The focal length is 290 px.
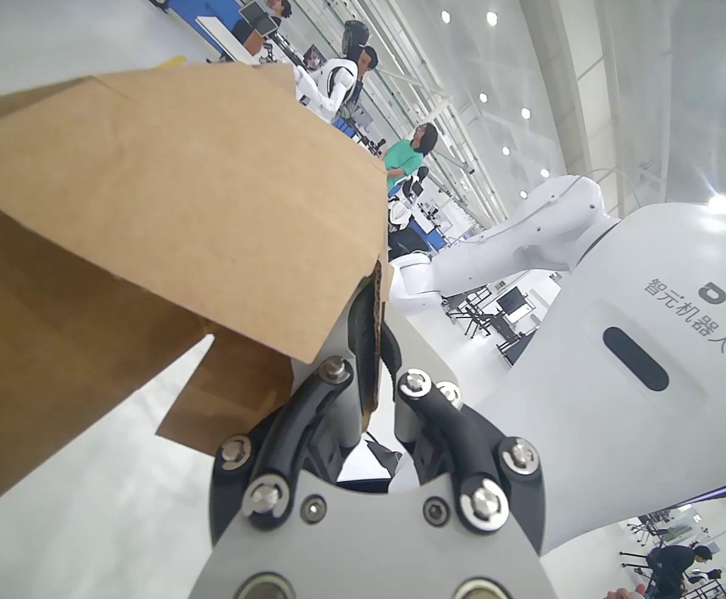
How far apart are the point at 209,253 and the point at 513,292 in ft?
20.00

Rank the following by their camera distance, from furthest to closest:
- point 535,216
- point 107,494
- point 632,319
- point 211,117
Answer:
point 535,216, point 632,319, point 107,494, point 211,117

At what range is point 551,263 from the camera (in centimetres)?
44.7

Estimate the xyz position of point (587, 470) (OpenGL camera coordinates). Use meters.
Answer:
(0.233, -0.179, -0.277)

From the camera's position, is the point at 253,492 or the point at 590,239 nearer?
the point at 253,492

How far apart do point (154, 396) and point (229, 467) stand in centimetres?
30.8

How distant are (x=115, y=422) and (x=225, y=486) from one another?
28.9 centimetres

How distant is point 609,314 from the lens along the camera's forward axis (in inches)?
10.89

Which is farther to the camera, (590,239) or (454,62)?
(454,62)

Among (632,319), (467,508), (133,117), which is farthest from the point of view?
(632,319)

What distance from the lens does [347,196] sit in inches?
4.99

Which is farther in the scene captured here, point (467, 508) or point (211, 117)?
point (211, 117)

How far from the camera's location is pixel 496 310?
5433mm

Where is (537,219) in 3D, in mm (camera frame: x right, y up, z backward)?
(260, 120, -422)

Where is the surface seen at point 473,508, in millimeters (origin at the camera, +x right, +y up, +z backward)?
(23, -45, -59)

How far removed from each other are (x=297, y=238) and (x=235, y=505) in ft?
0.24

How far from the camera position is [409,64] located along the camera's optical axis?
5406mm

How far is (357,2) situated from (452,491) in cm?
708.7

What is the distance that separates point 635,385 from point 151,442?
1.540 feet

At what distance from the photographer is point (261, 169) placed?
103 millimetres

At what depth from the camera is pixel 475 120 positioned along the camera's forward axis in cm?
580.8

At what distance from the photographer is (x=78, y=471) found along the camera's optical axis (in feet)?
0.73

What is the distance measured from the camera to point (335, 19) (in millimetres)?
5006
